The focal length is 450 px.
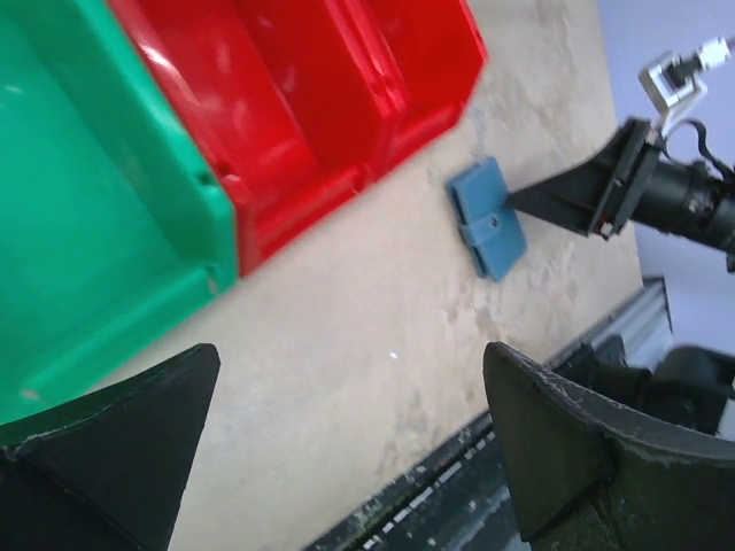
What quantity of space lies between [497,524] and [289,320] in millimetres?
307

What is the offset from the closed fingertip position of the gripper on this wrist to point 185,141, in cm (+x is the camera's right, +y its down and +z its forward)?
(-7.3, -8.4, 4.3)

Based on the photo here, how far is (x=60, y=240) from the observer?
0.225 meters

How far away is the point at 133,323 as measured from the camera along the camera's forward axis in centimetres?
20.7

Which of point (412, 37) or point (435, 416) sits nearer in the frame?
point (412, 37)

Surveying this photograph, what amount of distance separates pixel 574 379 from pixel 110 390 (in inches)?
21.29

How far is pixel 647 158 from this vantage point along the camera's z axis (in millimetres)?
357

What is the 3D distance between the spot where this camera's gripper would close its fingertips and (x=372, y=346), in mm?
208

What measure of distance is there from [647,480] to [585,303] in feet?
1.886

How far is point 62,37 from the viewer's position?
0.195 meters

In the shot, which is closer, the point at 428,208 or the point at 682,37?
the point at 428,208

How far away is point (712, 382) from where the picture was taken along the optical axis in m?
0.442

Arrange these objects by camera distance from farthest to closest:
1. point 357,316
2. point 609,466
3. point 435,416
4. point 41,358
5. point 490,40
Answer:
1. point 490,40
2. point 435,416
3. point 357,316
4. point 41,358
5. point 609,466

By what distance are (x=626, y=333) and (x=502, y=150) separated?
358 mm

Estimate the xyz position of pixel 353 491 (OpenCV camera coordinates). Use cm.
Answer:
(-1.5, 16.2, 33.8)

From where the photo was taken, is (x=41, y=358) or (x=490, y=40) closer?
(x=41, y=358)

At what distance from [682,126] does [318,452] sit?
67.8cm

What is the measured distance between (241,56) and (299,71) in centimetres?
4.0

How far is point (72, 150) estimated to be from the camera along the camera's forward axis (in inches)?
9.06

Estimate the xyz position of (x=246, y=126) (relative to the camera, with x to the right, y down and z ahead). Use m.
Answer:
(-0.083, -0.100, 0.291)

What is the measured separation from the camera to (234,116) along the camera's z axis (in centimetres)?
28.6

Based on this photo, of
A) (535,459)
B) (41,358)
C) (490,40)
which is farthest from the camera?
(490,40)

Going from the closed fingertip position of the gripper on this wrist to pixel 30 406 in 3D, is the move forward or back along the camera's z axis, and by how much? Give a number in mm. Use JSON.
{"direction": "forward", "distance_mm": 32}

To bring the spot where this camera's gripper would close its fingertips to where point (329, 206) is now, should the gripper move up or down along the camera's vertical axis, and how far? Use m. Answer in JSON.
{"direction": "up", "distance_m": 0.072}

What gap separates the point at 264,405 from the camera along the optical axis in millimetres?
295

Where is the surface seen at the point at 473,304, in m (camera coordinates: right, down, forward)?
(0.098, 0.025, 0.437)

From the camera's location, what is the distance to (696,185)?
0.363 m
